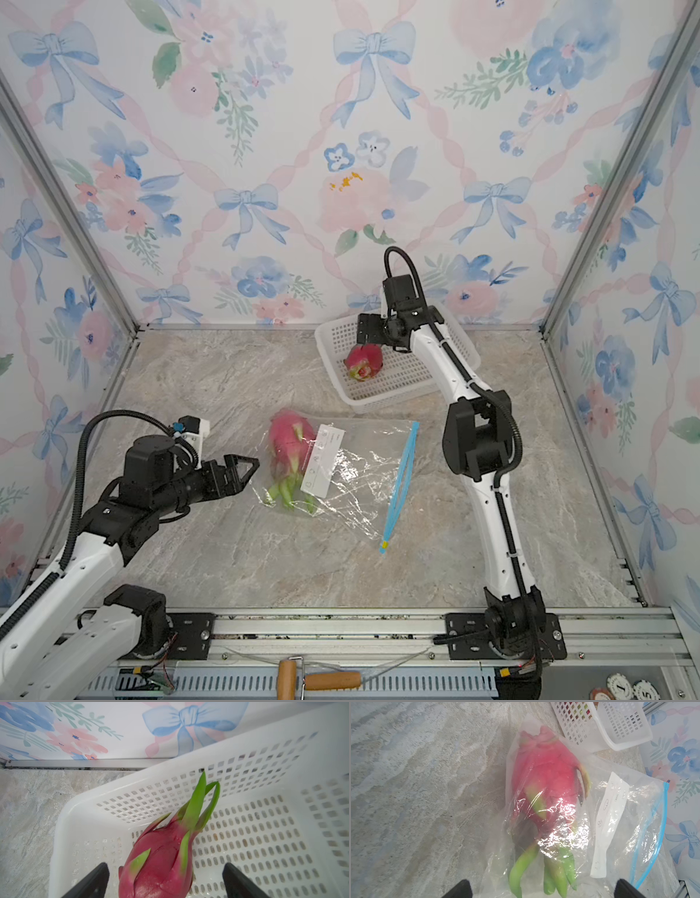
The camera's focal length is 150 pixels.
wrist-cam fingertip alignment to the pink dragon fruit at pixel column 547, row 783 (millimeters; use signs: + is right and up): [3, 26]
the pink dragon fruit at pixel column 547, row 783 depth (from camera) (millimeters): 168
